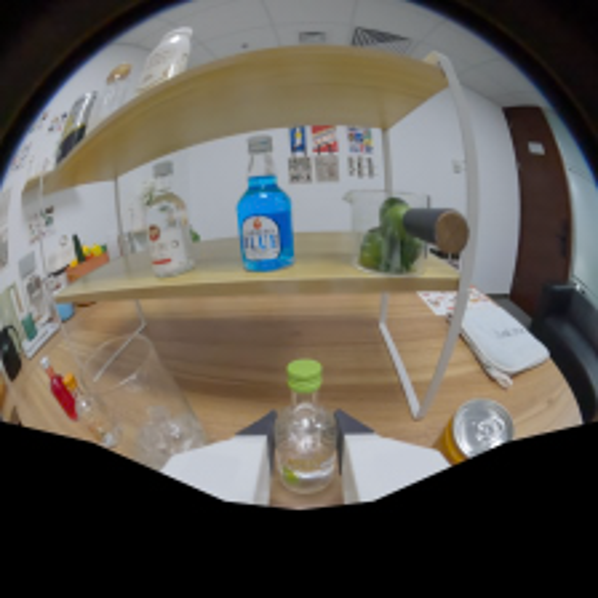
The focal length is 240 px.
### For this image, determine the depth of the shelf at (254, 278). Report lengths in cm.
15.0 cm

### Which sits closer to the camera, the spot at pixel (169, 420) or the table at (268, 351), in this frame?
The spot at pixel (169, 420)

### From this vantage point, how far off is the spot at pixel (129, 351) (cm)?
13.3 cm

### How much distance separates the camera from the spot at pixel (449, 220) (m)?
0.077 m

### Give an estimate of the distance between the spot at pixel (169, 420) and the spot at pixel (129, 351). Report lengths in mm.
61 mm

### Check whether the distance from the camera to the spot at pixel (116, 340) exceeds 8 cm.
Yes

